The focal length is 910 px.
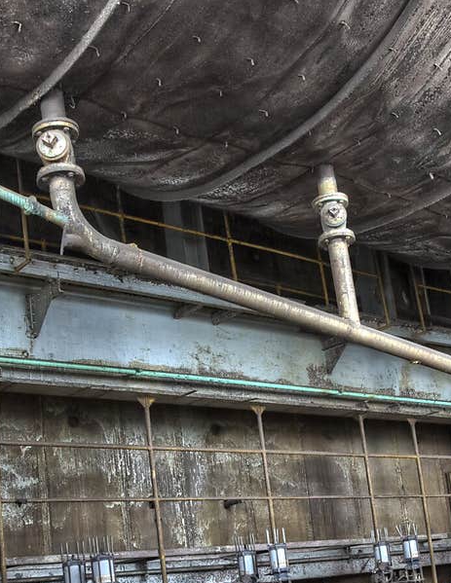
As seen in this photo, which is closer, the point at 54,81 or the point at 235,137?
the point at 54,81

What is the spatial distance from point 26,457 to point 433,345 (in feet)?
19.0

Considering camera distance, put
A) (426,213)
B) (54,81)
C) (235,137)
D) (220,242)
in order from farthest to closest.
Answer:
(220,242), (426,213), (235,137), (54,81)

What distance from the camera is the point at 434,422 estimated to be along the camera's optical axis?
40.9ft

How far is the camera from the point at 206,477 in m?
10.2

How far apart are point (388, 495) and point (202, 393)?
3.58m

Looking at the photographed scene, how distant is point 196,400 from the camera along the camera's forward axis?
31.6 ft

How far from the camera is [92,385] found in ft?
28.8

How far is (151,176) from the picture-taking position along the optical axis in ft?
23.7

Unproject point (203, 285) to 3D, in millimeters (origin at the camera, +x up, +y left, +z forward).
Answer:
(37, 157, 6415)

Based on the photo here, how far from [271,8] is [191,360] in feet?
14.7

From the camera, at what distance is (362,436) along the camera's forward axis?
10833 millimetres

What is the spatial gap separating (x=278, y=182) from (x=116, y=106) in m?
1.80

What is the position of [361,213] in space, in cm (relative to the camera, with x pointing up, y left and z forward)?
(69, -123, 818)

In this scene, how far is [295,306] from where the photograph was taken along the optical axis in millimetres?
6963

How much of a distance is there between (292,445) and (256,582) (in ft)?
8.90

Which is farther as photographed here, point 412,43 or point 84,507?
point 84,507

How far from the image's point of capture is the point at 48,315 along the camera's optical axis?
8695mm

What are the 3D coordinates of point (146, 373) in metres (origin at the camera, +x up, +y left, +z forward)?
(-0.81, 0.78, 8.90)

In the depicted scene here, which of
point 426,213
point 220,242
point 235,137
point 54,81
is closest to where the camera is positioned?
point 54,81

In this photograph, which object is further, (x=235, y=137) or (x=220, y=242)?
(x=220, y=242)

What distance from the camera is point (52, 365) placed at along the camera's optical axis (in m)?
8.32

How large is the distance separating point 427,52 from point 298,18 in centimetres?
117
